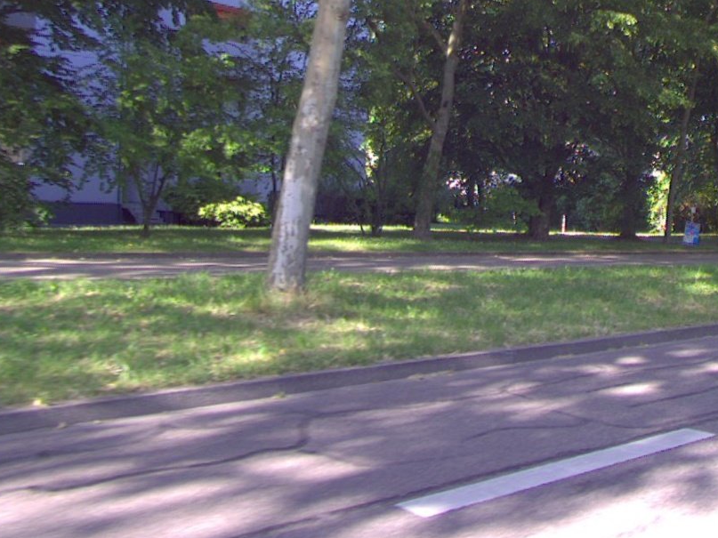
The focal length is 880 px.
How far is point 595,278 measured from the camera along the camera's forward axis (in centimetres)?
1519

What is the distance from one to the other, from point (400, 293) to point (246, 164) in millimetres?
8968

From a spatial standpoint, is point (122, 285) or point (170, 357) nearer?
point (170, 357)

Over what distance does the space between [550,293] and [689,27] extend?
44.9ft

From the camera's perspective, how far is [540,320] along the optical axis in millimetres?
10747

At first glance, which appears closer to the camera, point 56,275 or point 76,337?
point 76,337

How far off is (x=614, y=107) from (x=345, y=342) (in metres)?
16.9

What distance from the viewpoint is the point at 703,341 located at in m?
11.0

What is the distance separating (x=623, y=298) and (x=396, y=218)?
1085 inches

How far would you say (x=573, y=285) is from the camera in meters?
13.8

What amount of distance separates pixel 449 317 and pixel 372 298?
1293 mm

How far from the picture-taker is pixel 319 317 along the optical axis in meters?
10.1

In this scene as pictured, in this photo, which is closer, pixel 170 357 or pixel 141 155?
pixel 170 357

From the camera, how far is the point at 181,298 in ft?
34.6

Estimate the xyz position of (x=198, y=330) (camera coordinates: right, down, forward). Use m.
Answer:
(-1.63, 0.59, 9.20)

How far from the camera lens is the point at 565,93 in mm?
23930

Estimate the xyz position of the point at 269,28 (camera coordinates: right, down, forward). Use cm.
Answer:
(-178, -467, 1757)

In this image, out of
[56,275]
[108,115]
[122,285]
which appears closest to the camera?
[122,285]

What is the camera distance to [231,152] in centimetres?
1916

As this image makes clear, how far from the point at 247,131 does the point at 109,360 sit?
12024 millimetres

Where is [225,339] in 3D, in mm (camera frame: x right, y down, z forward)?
(-1298, 653, 8816)

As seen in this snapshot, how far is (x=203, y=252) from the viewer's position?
17.1 m

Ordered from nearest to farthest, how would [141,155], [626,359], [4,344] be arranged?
[4,344] < [626,359] < [141,155]
